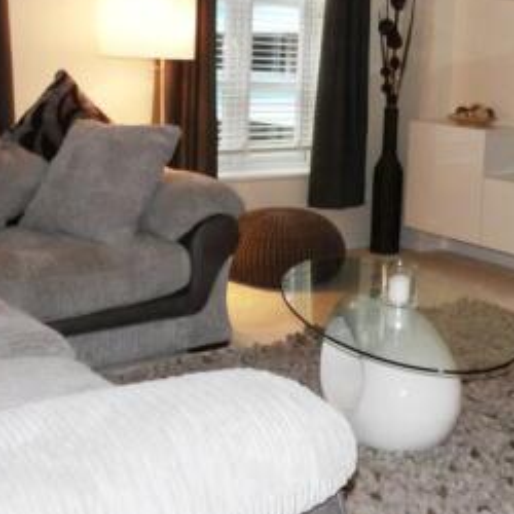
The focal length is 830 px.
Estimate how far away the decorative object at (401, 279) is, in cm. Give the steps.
Edge pixels: (398, 256), (398, 307)
Real size ~ 18.2 cm
Size in pixels = 307 - 256 = 51 px
Distance from the camera = focal length * real size / size in pixels = 830 * 18.2 / 51 = 296.2 cm
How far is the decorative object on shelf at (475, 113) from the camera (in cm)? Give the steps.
Edge pixels: (449, 116), (497, 118)
Real size ~ 28.2 cm
Size in pixels = sqrt((497 - 449)**2 + (118 - 116)**2) = 48 px
Distance from the camera = focal length * real size / size in pixels = 830 * 28.2 / 48 = 487.6 cm
